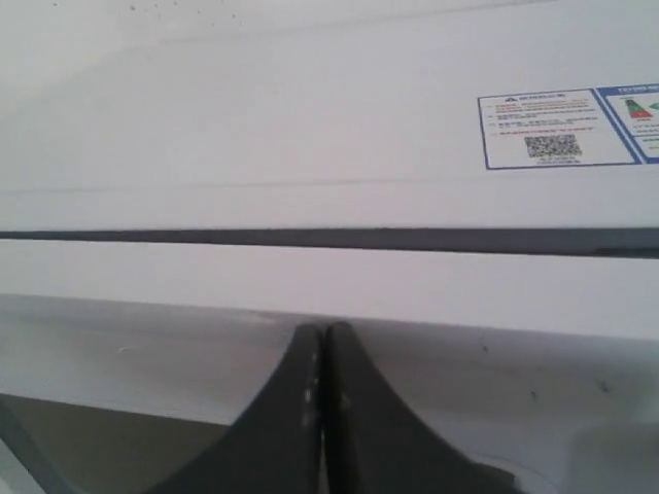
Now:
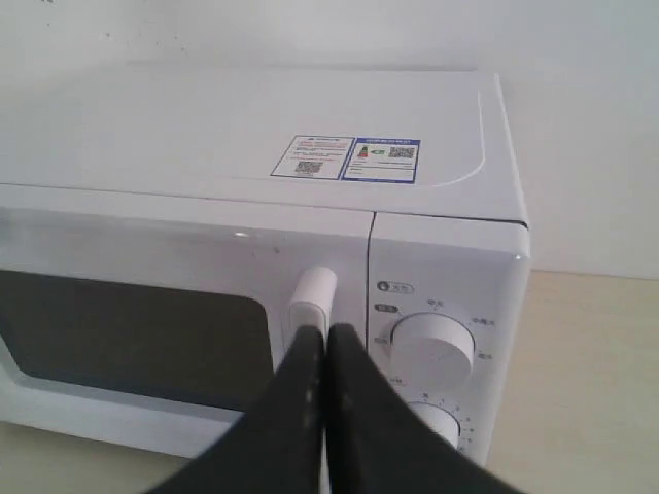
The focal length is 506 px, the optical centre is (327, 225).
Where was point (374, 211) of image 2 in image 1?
out of view
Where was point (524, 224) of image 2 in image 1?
out of view
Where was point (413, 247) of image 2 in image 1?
out of view
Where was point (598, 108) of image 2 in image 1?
out of view
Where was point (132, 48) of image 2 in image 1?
[166, 23]
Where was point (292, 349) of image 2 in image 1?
on the gripper
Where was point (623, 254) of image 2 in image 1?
out of view
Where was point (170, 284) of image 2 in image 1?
hidden
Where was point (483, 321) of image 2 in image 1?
out of view
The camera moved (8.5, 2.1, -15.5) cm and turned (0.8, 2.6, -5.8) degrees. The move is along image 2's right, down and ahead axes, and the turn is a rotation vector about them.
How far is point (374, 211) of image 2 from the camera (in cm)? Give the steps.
Same point in image 1: out of view, so can't triangulate
Depth by eye ≈ 28.6 cm
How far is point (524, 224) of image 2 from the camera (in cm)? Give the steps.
Same point in image 1: out of view, so can't triangulate
Depth by eye ≈ 26.8 cm
